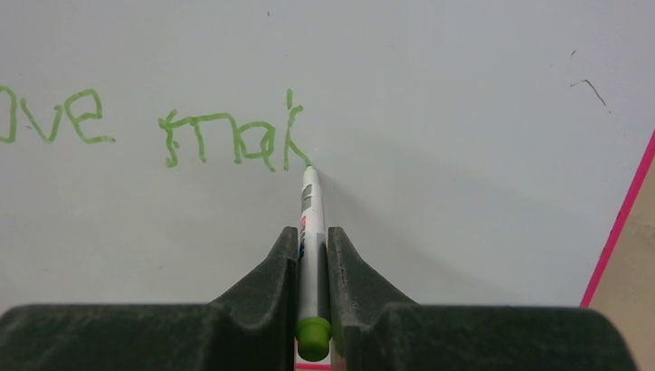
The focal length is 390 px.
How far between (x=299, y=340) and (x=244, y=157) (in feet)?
0.478

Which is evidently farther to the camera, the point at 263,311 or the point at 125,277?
the point at 125,277

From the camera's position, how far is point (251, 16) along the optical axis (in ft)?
0.633

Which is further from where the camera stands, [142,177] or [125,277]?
[125,277]

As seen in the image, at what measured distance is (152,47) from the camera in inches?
7.82

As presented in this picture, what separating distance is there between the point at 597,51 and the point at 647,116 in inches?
1.87

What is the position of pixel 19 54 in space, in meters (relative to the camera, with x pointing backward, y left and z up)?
(-0.200, 0.160, 0.068)

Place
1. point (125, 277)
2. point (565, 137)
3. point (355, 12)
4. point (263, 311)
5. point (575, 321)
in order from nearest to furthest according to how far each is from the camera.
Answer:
point (575, 321) → point (263, 311) → point (355, 12) → point (565, 137) → point (125, 277)

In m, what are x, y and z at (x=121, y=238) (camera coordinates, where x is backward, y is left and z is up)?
(-0.243, 0.130, -0.033)

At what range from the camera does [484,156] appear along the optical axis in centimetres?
21.8

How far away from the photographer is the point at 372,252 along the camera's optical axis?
0.805ft

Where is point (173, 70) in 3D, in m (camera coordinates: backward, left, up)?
(-0.203, 0.080, 0.060)

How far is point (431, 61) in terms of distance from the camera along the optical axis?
0.199 metres

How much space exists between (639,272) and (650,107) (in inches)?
9.47

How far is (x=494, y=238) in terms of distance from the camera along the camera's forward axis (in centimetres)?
23.9

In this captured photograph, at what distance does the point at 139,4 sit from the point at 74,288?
0.620 ft

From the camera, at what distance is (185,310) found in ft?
0.112

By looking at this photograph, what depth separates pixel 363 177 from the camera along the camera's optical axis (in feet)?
0.737

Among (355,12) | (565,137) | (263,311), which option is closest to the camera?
(263,311)

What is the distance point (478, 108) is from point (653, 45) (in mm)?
86

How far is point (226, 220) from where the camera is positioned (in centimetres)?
23.7

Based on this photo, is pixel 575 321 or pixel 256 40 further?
pixel 256 40

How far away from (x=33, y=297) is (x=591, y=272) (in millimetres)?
369
